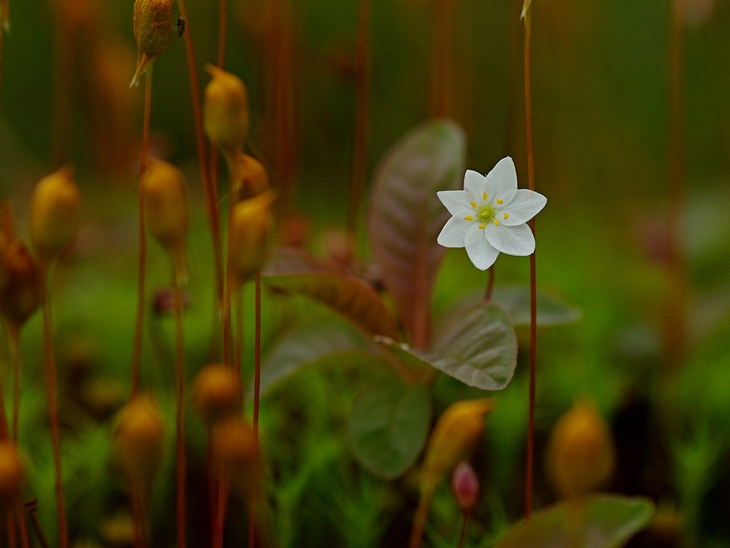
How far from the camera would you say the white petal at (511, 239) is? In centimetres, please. Somewhere near 13.5 cm.
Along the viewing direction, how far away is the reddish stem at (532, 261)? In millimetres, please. Close to 132 mm.
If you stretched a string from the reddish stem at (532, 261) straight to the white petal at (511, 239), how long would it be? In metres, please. 0.005 m
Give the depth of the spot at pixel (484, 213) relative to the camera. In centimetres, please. The spot at pixel (484, 213) sits about 13.9 cm away.
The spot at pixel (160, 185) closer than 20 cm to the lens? Yes
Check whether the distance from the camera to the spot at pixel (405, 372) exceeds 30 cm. No
